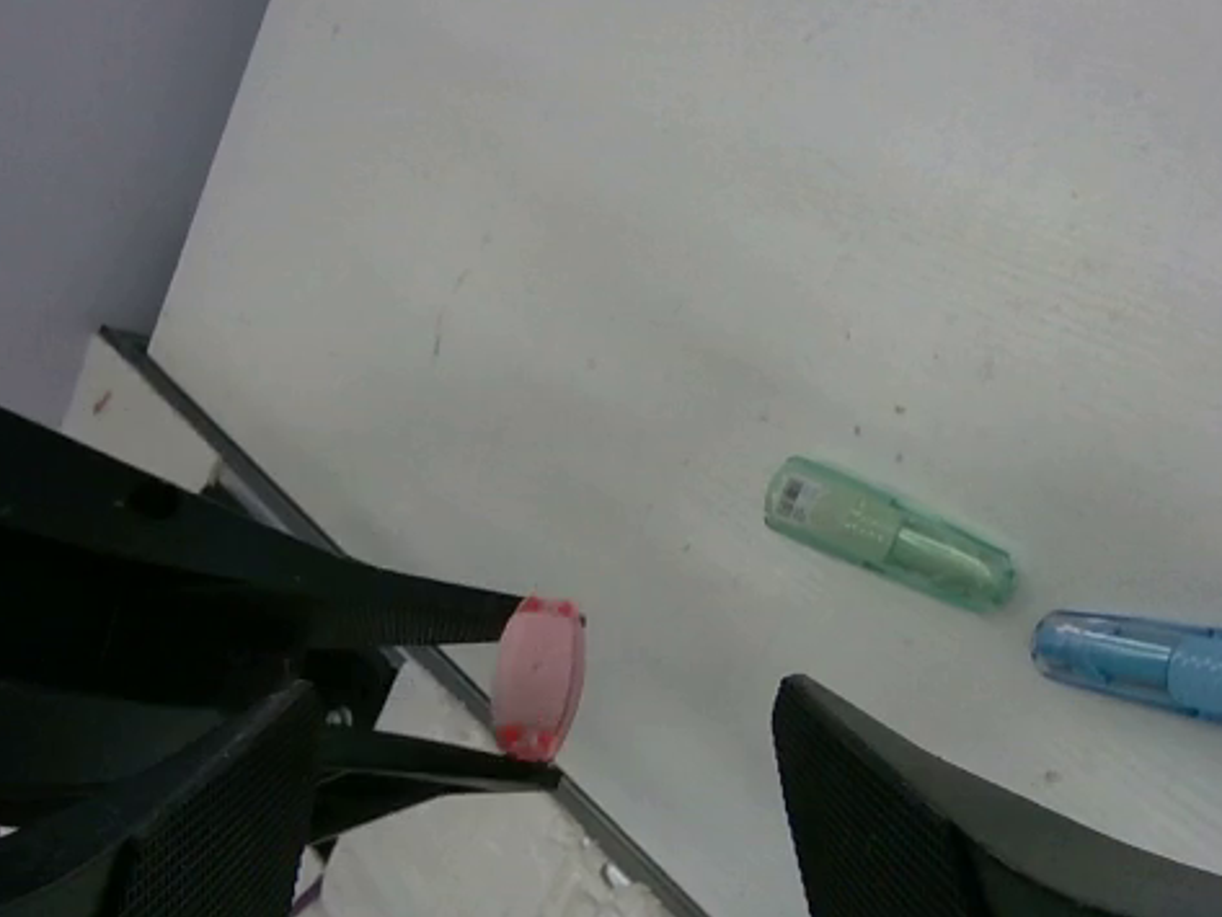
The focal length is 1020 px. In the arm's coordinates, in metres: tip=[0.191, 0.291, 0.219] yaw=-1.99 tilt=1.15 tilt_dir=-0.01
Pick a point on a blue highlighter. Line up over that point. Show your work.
Blue highlighter: at (1197, 672)
Going straight down, the gripper lands at: (1014, 671)
Gap right in the image ≈ 0.051 m
Gap up in the image ≈ 0.000 m
Image right, in the arm's axes = (cos(yaw), sin(yaw)) = (cos(-1.99), sin(-1.99)) = (-0.407, -0.913)
Image up, in the arm's axes = (-sin(yaw), cos(yaw)) = (0.913, -0.407)
Move = gap right × image right + gap up × image up = 0.051 × (-0.407, -0.913) + 0.000 × (0.913, -0.407) = (-0.021, -0.047) m
Target = tip + move = (0.191, 0.291) + (-0.021, -0.047) = (0.170, 0.244) m
Distance to move = √((-0.021)² + (-0.047)²) = 0.051 m
Lined up to begin with (within 0.02 m)? 0.051 ≥ 0.02, so no
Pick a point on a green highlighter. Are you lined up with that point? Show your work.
Green highlighter: at (887, 530)
Going straight down, the gripper lands at: (1014, 671)
Gap right in the image ≈ -0.032 m
Gap up in the image ≈ 0.044 m
Image right, in the arm's axes = (cos(yaw), sin(yaw)) = (cos(-1.99), sin(-1.99)) = (-0.407, -0.913)
Image up, in the arm's axes = (-sin(yaw), cos(yaw)) = (0.913, -0.407)
Move = gap right × image right + gap up × image up = -0.032 × (-0.407, -0.913) + 0.044 × (0.913, -0.407) = (0.053, 0.011) m
Target = tip + move = (0.191, 0.291) + (0.053, 0.011) = (0.244, 0.302) m
Distance to move = √(0.053² + 0.011²) = 0.054 m
Lined up (within 0.02 m)? 0.054 ≥ 0.02, so no
